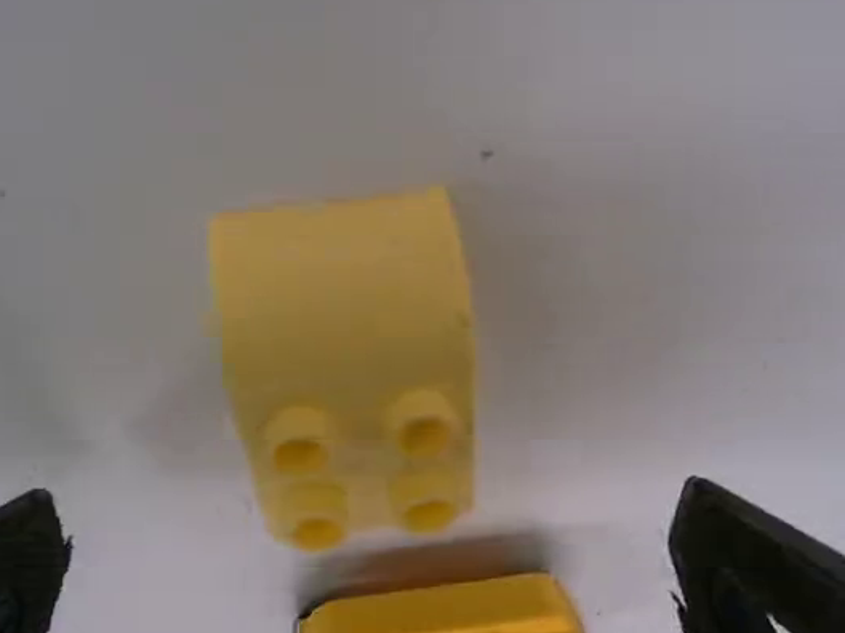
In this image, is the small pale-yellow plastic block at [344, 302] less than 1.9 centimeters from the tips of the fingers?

No.

